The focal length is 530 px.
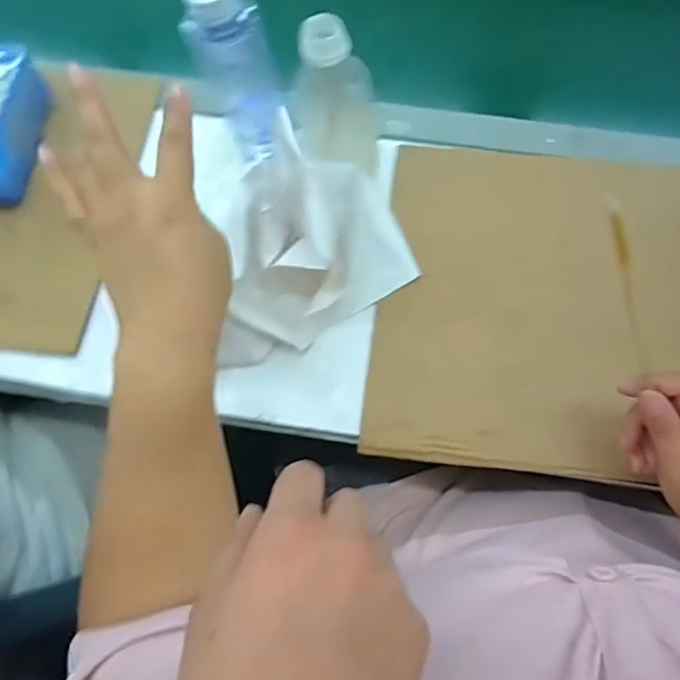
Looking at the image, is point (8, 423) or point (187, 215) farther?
point (8, 423)

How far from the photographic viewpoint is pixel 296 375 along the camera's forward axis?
1.507ft

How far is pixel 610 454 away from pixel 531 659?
0.212 m

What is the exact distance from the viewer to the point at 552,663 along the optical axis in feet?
0.777

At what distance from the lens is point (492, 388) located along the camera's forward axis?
460mm

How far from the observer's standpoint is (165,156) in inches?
12.42

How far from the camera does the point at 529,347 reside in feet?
1.468

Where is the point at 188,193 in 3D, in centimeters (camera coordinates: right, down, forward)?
(-8.4, -8.6, 32.3)

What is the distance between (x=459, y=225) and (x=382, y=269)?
8.1 cm

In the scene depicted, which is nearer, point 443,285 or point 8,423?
point 443,285

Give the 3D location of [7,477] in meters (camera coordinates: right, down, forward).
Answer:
(-0.295, 0.124, 0.537)

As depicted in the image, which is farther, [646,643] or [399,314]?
[399,314]

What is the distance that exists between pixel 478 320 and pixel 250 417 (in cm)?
21.4

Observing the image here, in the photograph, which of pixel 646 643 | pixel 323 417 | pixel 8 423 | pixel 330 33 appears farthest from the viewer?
pixel 8 423

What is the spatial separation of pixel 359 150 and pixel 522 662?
396 mm

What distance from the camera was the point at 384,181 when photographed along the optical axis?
48.9 cm

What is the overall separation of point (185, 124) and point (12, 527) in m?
0.397

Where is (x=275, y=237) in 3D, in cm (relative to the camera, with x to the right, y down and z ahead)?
(-4.8, -8.4, 44.2)

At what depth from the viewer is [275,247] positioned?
1.459ft

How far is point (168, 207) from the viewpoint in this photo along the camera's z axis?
314 mm

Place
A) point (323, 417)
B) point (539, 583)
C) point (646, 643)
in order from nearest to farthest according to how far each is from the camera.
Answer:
point (646, 643), point (539, 583), point (323, 417)

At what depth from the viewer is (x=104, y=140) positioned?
0.310 meters

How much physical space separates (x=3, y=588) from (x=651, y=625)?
50.6 cm
